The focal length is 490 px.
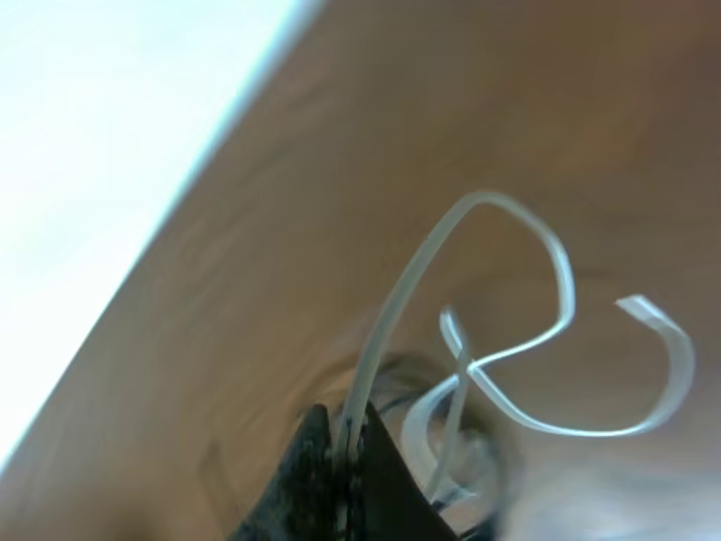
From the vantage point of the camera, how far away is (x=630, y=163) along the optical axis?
0.398 metres

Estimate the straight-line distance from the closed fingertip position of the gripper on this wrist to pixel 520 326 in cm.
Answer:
37.1

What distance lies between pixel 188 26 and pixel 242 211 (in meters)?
0.221

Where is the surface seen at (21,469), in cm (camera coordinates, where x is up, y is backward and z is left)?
(-38.6, -89.4, 65.6)

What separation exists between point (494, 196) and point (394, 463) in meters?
0.409

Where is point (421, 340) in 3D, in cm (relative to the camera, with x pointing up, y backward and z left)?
(-6.8, -48.2, -5.8)

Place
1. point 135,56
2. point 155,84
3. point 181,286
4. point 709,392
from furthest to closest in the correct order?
1. point 181,286
2. point 155,84
3. point 135,56
4. point 709,392

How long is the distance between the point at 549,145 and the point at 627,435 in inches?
9.56

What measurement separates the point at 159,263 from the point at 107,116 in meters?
0.253

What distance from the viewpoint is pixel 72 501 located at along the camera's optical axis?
794mm

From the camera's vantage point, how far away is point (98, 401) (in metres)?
0.767

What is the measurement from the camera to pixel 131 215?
63.3 centimetres

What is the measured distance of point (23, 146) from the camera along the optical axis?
0.472 meters

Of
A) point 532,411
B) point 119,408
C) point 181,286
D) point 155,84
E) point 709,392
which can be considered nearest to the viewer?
point 709,392

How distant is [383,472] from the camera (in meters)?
0.068

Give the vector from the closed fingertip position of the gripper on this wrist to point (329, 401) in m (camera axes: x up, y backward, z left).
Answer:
(-0.110, -0.439, 0.028)

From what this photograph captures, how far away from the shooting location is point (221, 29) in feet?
1.618

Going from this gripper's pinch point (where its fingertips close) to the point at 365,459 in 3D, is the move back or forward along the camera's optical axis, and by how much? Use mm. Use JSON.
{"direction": "back", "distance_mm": 23}

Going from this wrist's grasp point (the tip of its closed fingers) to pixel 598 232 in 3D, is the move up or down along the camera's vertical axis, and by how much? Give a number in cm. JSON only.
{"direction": "up", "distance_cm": 6.5}

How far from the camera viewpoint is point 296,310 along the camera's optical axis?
56.2 cm

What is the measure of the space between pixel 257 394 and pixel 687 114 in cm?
50.3

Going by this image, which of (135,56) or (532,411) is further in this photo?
(135,56)

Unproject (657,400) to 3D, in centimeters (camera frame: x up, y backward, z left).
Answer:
(-9.8, -38.2, -22.3)

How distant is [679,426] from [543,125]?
0.259 meters

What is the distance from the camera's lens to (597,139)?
41.0cm

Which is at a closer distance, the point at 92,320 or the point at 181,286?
the point at 181,286

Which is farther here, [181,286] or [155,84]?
[181,286]
